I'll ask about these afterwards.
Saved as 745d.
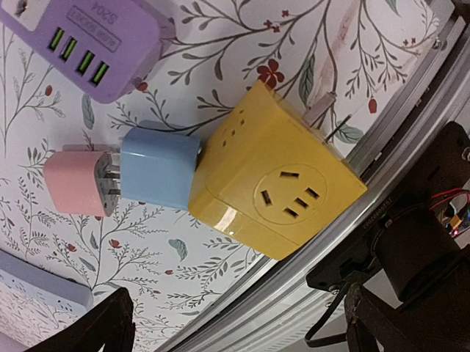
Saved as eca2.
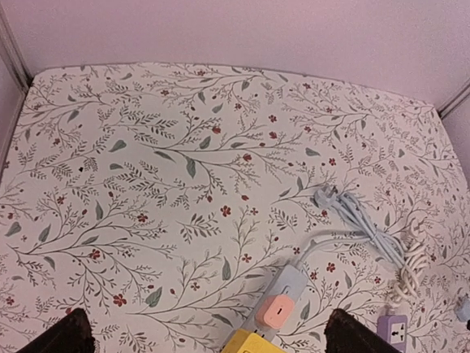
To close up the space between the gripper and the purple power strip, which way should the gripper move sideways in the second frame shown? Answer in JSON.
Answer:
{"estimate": "right"}
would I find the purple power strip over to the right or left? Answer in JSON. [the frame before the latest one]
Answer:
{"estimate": "left"}
